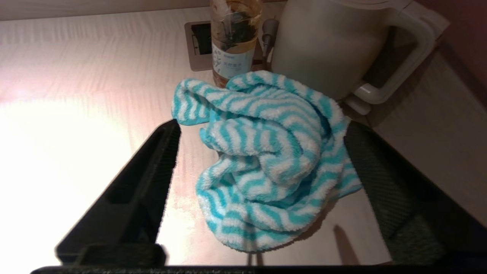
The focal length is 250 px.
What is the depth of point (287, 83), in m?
0.280
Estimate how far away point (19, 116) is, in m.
0.372
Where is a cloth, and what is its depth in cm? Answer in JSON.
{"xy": [266, 160], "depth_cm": 24.7}
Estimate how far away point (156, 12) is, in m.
0.506
